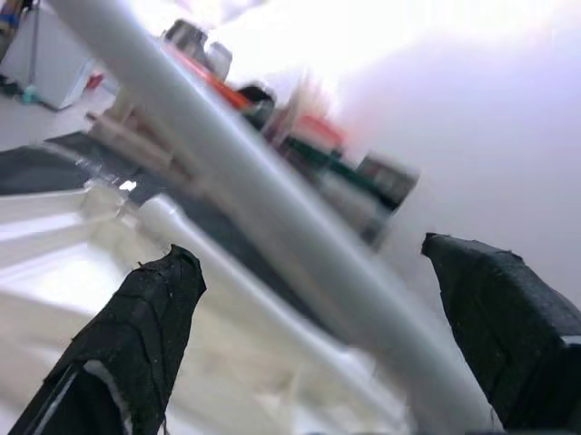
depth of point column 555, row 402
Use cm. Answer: 6.2 cm.
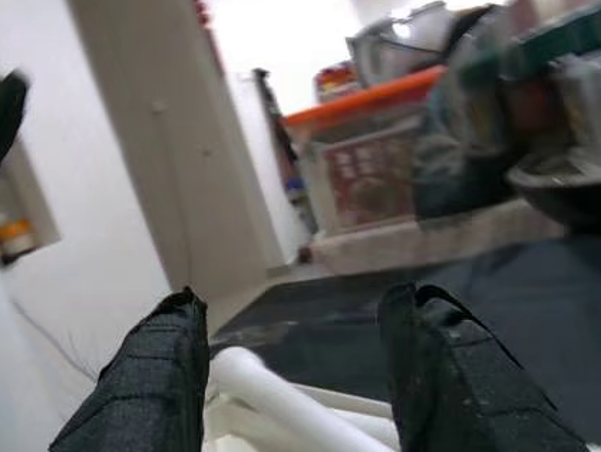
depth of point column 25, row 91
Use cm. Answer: 21.7 cm.
